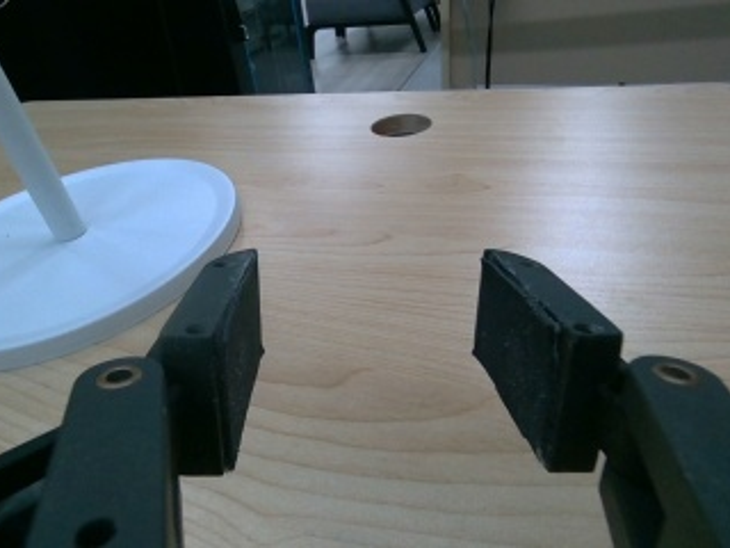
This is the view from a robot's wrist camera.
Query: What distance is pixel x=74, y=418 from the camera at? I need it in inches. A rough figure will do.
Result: About 2 inches from the camera.
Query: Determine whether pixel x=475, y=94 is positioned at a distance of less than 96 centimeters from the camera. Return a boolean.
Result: True
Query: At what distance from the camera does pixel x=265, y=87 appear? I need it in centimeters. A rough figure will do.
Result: Estimated at 181 centimeters.
